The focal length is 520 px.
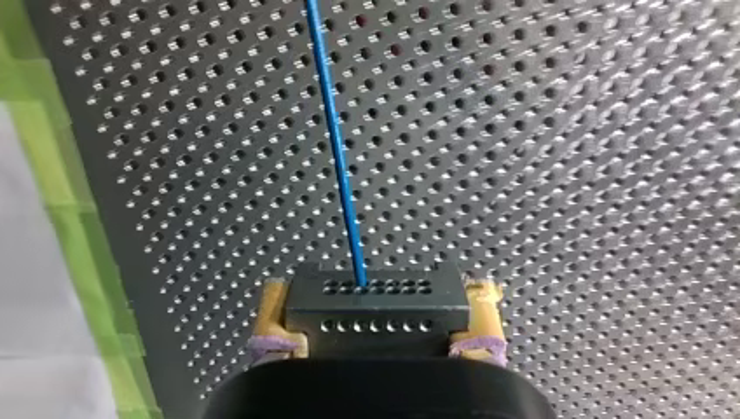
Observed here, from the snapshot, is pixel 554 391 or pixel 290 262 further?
pixel 554 391

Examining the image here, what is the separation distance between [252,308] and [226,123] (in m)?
0.16

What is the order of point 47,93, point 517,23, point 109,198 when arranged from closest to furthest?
1. point 517,23
2. point 47,93
3. point 109,198

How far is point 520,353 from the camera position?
1.499ft

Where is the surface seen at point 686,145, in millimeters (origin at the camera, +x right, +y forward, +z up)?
(219, 368, 55)

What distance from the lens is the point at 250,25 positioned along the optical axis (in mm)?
339

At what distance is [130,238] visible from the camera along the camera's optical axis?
0.42 m

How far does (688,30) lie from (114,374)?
0.53 m

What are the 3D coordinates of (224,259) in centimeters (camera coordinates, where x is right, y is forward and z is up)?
(-11.8, 42.2, -2.8)

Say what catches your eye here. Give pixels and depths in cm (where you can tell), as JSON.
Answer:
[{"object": "black connector", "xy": [376, 292], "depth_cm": 11.9}, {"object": "cable", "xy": [337, 157]}]

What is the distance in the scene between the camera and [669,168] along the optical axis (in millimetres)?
376

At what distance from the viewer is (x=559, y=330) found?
0.44 metres

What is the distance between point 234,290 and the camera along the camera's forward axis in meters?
0.44

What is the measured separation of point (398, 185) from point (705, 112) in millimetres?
213

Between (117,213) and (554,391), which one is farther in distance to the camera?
(554,391)

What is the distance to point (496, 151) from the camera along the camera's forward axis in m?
0.37

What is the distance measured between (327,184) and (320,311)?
27.9 centimetres

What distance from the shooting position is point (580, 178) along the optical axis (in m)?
0.38
